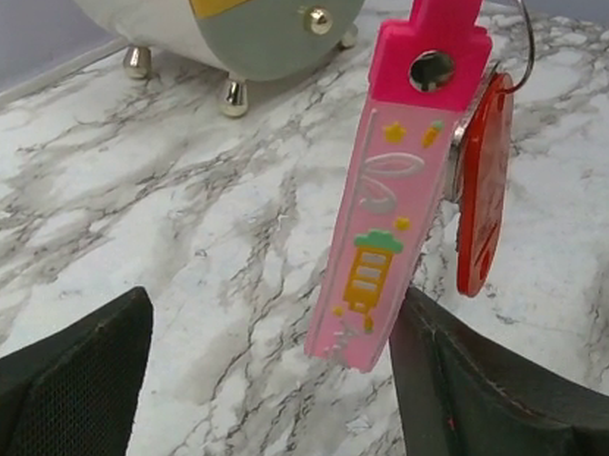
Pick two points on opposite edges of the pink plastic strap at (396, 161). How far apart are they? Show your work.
Real span: about 1.8 cm
Endpoints: (354, 148), (443, 175)
Span in the image = sqrt((443 - 354)^2 + (175 - 148)^2) = 93 px
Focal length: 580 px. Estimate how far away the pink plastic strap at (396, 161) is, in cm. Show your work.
Distance = focal length * real span / span in the image = 580 * 1.8 / 93 = 11.2 cm
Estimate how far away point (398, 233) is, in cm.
11.8
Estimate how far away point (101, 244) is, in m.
0.363
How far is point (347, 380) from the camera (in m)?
0.278
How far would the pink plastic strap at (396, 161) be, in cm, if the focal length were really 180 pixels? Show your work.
Distance = focal length * real span / span in the image = 180 * 1.8 / 93 = 3.5 cm
